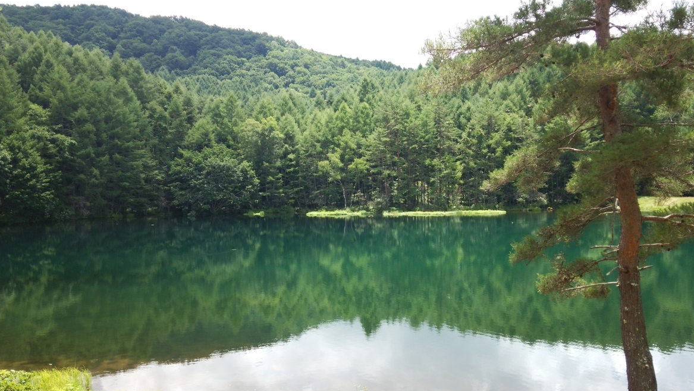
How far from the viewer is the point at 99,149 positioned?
51045 mm

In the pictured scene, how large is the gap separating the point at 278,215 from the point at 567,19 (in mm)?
52308

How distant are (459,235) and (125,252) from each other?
21.8 meters

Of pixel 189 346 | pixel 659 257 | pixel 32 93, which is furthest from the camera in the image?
pixel 32 93

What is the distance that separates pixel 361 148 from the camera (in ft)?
195

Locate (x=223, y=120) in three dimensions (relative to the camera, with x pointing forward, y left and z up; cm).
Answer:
(6262, 1599, 969)

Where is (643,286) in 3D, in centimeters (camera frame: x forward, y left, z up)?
(1724, -1081, -331)

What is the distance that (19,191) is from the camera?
40.1 metres

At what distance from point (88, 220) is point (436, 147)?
127ft

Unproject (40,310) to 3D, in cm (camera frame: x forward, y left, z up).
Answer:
(1538, 970, -366)

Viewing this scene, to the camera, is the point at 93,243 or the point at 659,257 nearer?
the point at 659,257

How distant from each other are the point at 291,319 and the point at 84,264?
47.2 feet

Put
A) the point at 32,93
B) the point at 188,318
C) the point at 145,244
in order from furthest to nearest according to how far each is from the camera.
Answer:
the point at 32,93 → the point at 145,244 → the point at 188,318

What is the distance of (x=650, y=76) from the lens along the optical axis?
239 inches

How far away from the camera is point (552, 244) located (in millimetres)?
7102

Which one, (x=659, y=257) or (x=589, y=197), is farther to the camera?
(x=659, y=257)

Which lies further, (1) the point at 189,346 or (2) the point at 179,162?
(2) the point at 179,162

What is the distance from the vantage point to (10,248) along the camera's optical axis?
28377 millimetres

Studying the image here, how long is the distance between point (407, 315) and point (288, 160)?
47.0m

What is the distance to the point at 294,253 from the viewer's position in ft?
90.9

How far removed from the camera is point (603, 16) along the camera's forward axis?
6.65 metres

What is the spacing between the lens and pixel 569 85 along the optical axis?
631 centimetres

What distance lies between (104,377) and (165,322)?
433 cm
